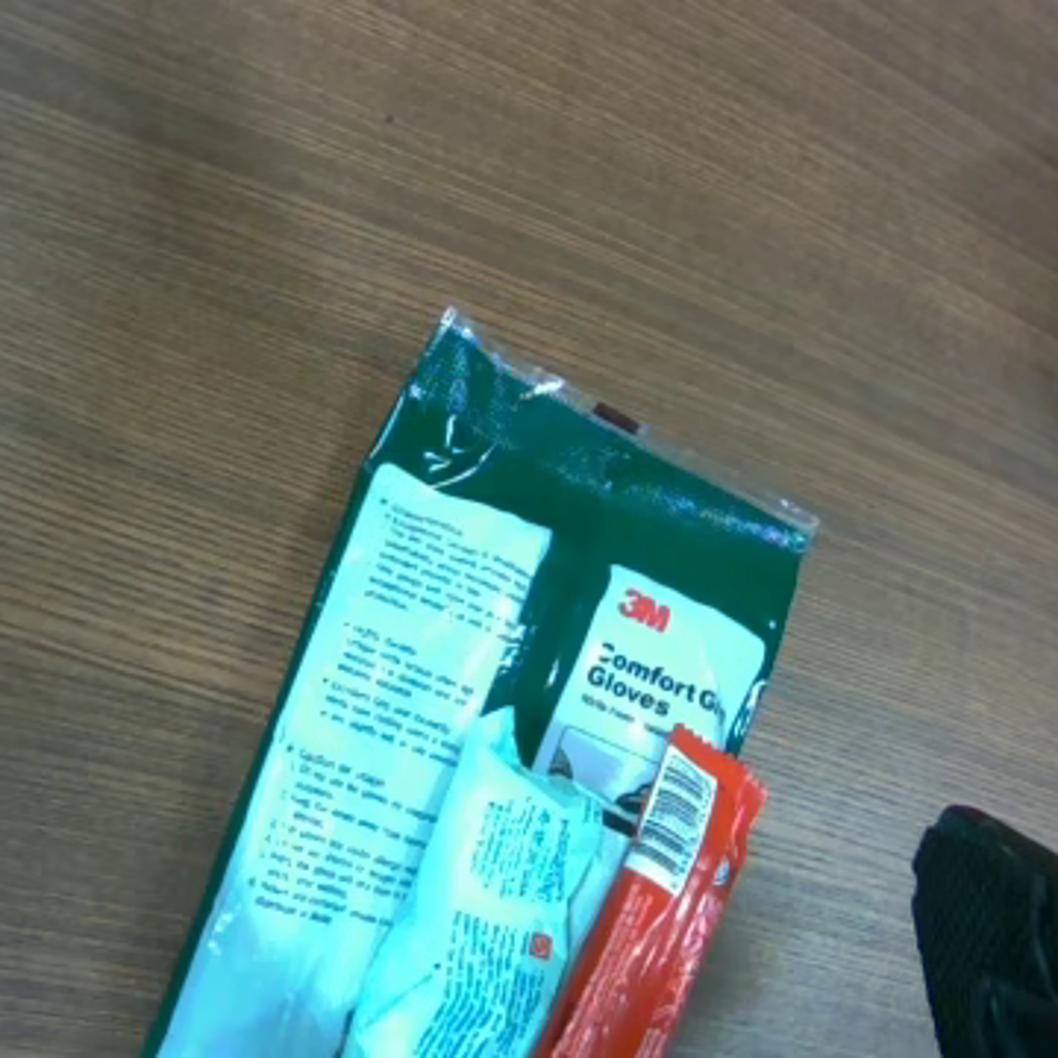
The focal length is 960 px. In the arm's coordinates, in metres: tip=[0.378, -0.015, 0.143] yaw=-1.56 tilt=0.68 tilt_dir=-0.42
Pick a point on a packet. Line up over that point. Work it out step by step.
Packet: at (615, 1012)
Going straight down, the gripper lands at: (218, 755)
Offset right in the picture ≈ 0.086 m
Offset up in the picture ≈ -0.056 m
Picture right, in the arm's axes = (cos(yaw), sin(yaw)) = (cos(-1.56), sin(-1.56)) = (0.011, -1.000)
Picture up, in the arm's axes = (-sin(yaw), cos(yaw)) = (1.000, 0.011)
Move = offset right * picture right + offset up * picture up = 0.086 * (0.011, -1.000) + (-0.056) * (1.000, 0.011) = (-0.055, -0.087) m
Target = tip + move = (0.378, -0.015) + (-0.055, -0.087) = (0.323, -0.102) m
Length of the move = sqrt((-0.055)^2 + (-0.087)^2) = 0.103 m
Lined up to begin with (within 0.02 m)? 0.103 >= 0.02, so no
